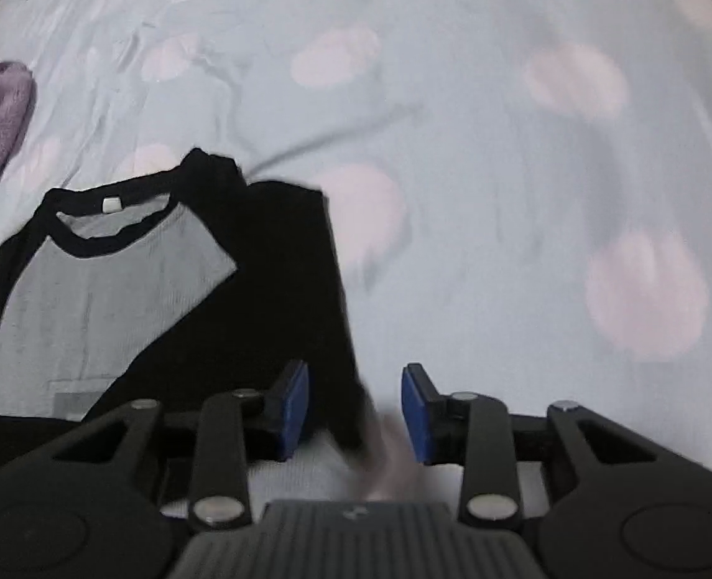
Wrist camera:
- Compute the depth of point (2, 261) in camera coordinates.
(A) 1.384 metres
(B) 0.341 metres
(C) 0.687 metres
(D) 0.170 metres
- B
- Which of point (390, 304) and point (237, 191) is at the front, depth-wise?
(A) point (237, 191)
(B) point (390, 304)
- B
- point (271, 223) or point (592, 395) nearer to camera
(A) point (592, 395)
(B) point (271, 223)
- A
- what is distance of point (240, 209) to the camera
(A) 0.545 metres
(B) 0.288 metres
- B
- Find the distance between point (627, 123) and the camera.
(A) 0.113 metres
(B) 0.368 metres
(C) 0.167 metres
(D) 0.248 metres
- D
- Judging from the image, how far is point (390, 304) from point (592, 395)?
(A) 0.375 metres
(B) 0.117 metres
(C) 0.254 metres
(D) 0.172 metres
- B
